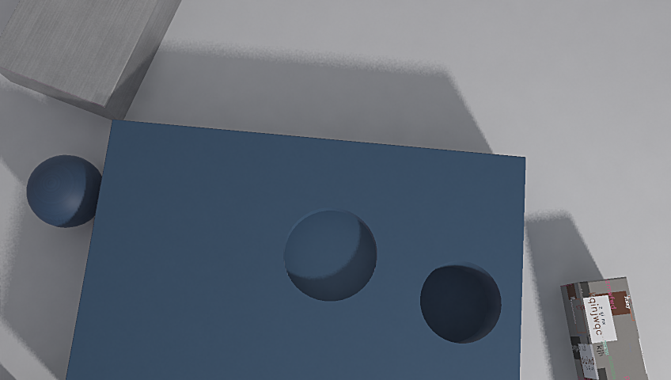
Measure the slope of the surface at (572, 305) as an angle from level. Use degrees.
~90°.
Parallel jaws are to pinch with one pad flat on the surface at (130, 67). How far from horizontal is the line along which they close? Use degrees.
~0°.
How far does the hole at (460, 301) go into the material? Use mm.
~30 mm.
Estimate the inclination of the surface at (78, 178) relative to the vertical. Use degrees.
~51°.
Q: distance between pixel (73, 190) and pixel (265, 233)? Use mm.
~103 mm.
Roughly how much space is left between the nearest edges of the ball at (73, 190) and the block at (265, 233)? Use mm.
~6 mm.
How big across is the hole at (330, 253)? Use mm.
~47 mm.
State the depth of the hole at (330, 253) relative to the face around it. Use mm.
~8 mm.
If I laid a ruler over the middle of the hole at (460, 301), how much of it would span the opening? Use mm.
~40 mm.
